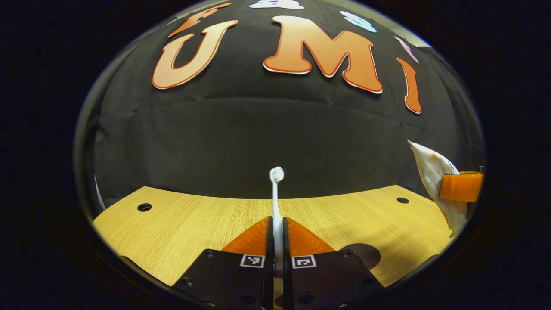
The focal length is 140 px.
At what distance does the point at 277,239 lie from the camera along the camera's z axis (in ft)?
0.277

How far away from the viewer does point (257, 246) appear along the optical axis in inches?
2.80

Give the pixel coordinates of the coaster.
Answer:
(365, 254)

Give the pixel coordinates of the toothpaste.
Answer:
(432,172)

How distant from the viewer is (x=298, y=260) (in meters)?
0.053

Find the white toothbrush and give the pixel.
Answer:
[276, 202]

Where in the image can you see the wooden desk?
(181, 220)
